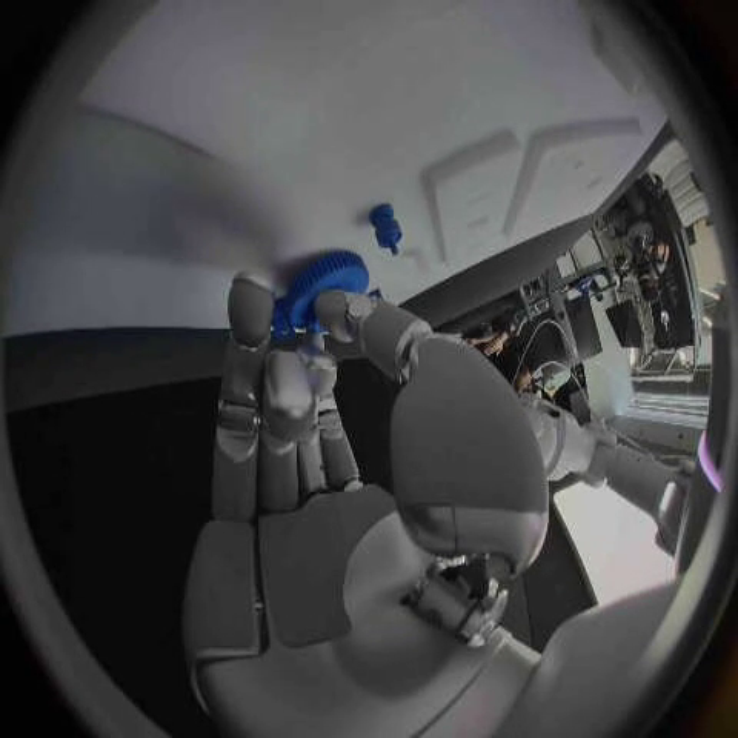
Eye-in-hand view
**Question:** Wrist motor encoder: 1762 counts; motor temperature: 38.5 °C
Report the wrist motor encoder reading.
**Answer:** 1762 counts

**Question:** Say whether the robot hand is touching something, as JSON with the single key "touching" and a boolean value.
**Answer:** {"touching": true}

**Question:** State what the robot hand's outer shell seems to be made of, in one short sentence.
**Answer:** It seems to be made of hard plastic and metal.

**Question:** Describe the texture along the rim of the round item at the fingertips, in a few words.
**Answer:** Evenly spaced ridges or teeth

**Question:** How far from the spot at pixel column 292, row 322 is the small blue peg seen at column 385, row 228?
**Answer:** Approx. 7.8 cm.

